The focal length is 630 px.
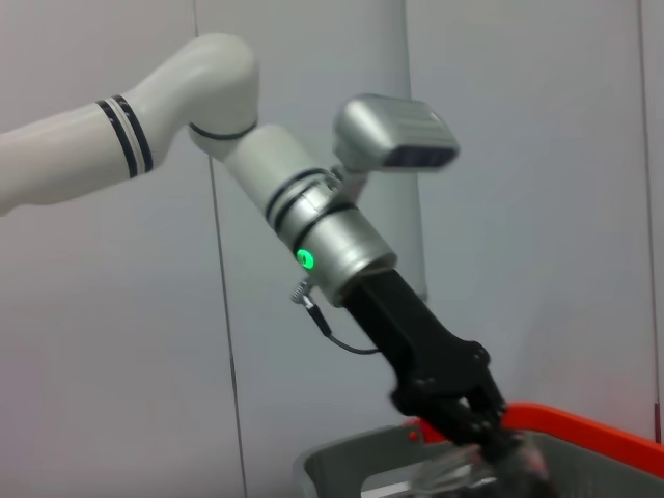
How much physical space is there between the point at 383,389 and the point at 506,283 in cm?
27.7

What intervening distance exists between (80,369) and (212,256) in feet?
0.688

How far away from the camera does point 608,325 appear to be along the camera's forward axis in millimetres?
567

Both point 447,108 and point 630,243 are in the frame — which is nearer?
point 630,243

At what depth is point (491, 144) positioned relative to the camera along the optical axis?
2.301 ft

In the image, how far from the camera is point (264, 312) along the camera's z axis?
0.833 m

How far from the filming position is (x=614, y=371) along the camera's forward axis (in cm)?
56.6

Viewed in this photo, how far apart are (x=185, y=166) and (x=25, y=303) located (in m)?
0.248

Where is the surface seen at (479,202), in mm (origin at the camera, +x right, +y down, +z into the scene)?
(166, -59, 738)

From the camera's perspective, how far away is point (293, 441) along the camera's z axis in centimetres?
86.8

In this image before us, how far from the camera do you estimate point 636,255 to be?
52.6cm

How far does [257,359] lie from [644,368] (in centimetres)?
47.9

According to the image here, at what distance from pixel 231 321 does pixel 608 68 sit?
526 mm

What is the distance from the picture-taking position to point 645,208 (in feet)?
1.672

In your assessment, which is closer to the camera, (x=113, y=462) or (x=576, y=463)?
(x=576, y=463)

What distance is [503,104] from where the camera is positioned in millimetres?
673

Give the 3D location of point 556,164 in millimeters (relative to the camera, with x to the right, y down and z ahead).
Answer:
(210, -85, 608)

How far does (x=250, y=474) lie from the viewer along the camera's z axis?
2.804 feet

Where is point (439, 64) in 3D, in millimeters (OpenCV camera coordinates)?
(122, -227, 761)

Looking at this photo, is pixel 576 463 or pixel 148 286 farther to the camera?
pixel 148 286

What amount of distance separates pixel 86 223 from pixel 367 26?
0.426m
